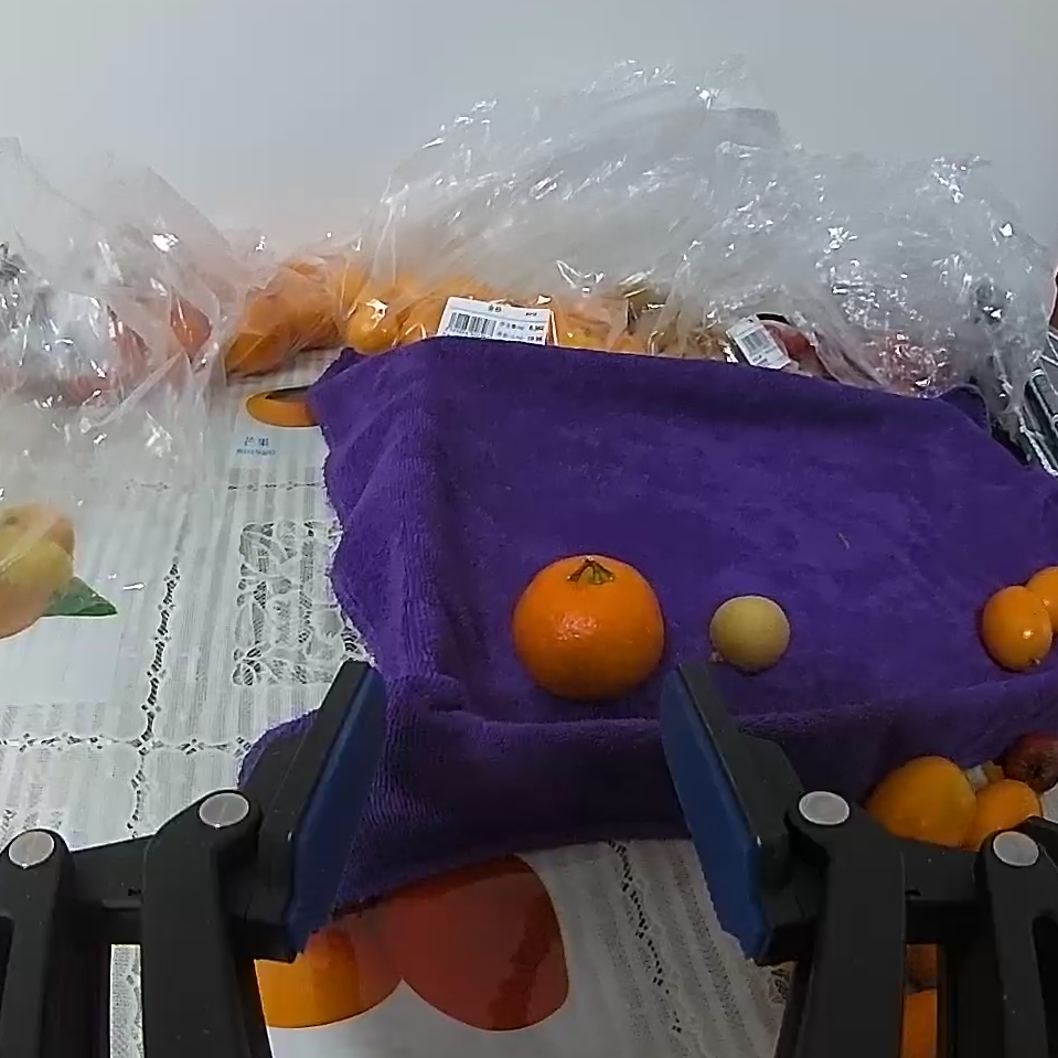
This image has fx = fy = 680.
In this photo, of the purple towel and the mandarin, the more distant one is the purple towel.
Measured across, the mandarin comes to 4.3 cm.
The small yellowish fruit has a depth from the camera of 20.4 cm.
